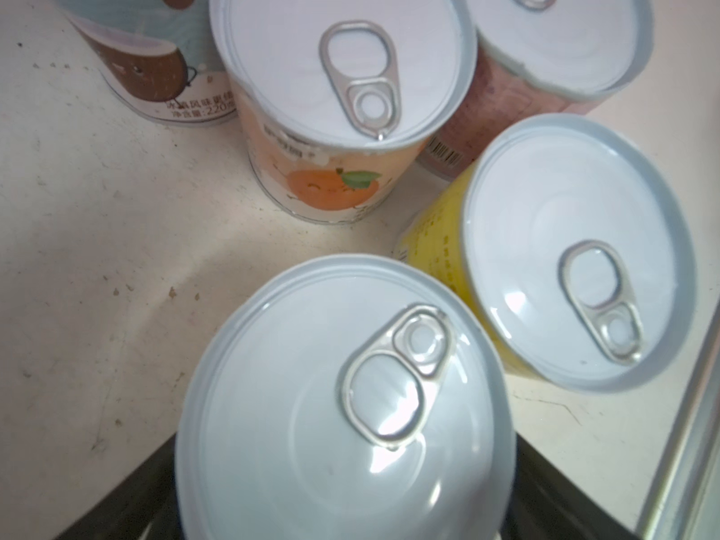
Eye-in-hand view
**Question:** Would a ruler show the tin seen at (x=553, y=235) as wider than 20 cm? Return a boolean.
**Answer:** false

